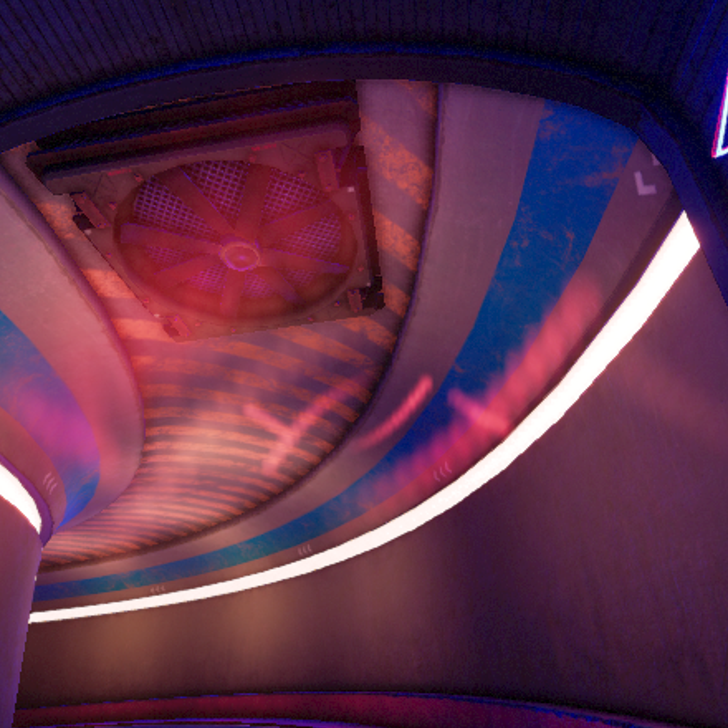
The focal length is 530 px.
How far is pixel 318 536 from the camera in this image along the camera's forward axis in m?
29.1

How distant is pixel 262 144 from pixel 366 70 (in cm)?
208

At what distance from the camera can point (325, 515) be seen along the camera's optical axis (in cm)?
2797

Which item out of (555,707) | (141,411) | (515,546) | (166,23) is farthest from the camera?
(141,411)

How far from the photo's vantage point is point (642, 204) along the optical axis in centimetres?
838

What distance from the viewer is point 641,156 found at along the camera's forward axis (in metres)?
8.07

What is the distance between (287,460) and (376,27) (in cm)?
2008

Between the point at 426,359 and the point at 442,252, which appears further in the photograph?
the point at 426,359

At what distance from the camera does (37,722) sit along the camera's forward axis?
37309mm

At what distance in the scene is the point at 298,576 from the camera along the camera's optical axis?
3082 cm

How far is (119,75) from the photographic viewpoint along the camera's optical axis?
29.0 ft

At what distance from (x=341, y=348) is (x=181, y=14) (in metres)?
10.2

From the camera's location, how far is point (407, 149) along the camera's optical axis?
1073cm

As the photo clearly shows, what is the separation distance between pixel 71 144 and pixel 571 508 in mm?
12649

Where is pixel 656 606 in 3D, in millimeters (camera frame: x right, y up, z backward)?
(5201, -4339, -9078)

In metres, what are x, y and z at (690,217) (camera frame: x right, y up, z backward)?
(3.93, 1.72, -6.63)

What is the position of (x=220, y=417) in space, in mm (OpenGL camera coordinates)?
(-5727, -2222, -20967)

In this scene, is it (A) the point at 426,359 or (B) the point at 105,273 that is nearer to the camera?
(B) the point at 105,273

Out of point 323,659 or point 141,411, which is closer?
point 141,411

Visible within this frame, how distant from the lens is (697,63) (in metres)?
6.55

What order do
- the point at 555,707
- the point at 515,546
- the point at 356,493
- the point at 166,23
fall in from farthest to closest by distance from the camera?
the point at 356,493, the point at 515,546, the point at 555,707, the point at 166,23

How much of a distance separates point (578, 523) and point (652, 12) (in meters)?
9.46

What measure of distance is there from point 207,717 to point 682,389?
35784mm
